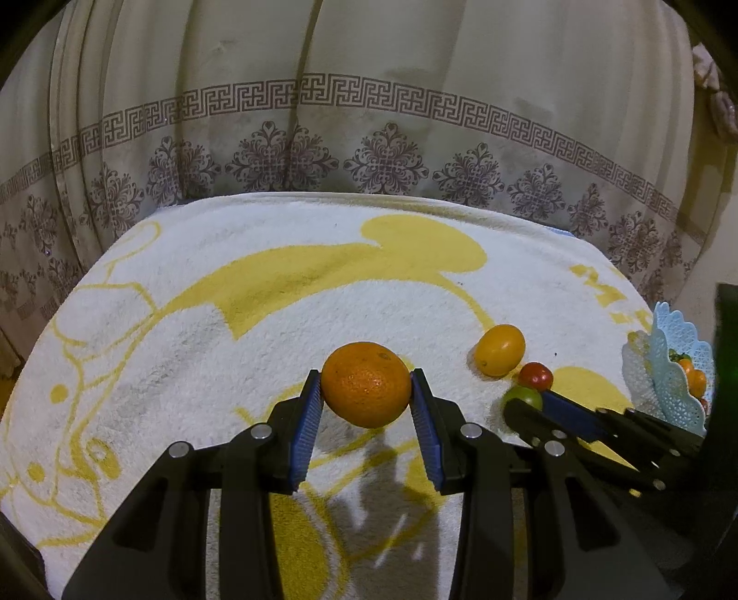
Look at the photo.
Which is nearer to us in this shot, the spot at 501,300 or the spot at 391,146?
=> spot at 501,300
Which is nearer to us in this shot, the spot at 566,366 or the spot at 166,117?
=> spot at 566,366
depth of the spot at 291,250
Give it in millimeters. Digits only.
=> 269
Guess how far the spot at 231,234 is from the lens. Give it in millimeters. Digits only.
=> 281
